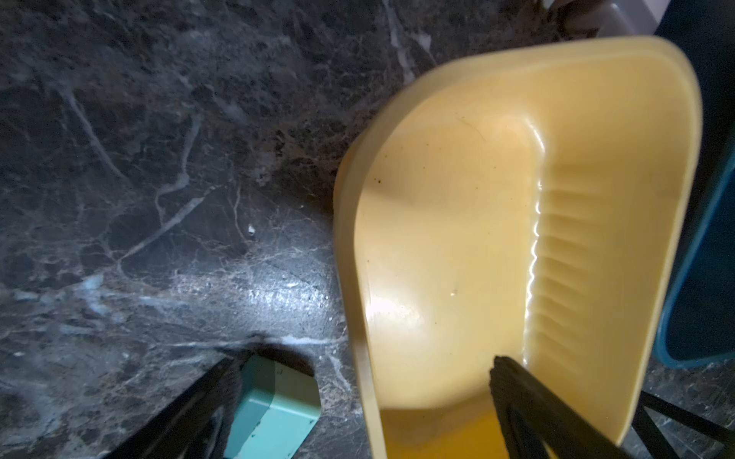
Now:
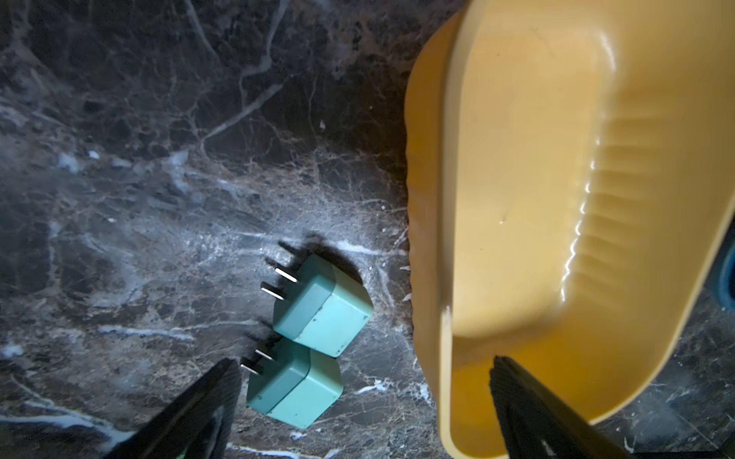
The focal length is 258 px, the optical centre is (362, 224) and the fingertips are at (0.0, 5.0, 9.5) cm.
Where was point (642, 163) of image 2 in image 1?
[581, 232]
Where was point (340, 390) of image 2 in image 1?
out of view
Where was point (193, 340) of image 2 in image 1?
out of view
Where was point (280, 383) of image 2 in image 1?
out of view
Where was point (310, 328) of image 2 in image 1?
[249, 443]
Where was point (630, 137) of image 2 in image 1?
[568, 208]
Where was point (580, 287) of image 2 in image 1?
[541, 346]
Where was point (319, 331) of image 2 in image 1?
[261, 445]
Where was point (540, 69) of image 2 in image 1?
[472, 153]
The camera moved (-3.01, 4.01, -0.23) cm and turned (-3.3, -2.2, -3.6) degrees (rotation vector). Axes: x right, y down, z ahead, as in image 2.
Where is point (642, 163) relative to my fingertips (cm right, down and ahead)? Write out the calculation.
Same point in image 1: (581, 232)
Lens distortion: small
Corrected for the turn = (581, 232) rotated by (3.3, 2.2, 3.6) degrees = (598, 232)
Shift in y = 232 - 163 = 69 px
Pixels from centre = 232 - 224 = 8 px
Depth = (focal length × move down - pixels from centre × move ahead) / shift = (258 × 4.01 - 8 × (-0.23)) / 69 = (1034.58 - (-1.84)) / 69 = 1036.42 / 69 = 15.0 cm
Right of the camera ≈ 16.4 cm
Down from the camera ≈ -3.3 cm
From the fingertips = (right, down, depth) - fingertips = (16.4, -3.3, 15.0) - (0.0, 5.0, 9.5) = (16.4, -8.3, 5.5) cm
If I closed now, would that point be between the fingertips? no
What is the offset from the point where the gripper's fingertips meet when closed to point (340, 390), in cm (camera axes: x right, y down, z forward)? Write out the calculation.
Same point in image 1: out of view, so can't triangulate
Depth ≈ 16.5 cm
Right of the camera ≈ -1.4 cm
Down from the camera ≈ 10.0 cm
From the fingertips = (right, down, depth) - fingertips = (-1.4, 10.0, 16.5) - (0.0, 5.0, 9.5) = (-1.4, 5.0, 7.0) cm
If I closed now, would that point be between the fingertips? no
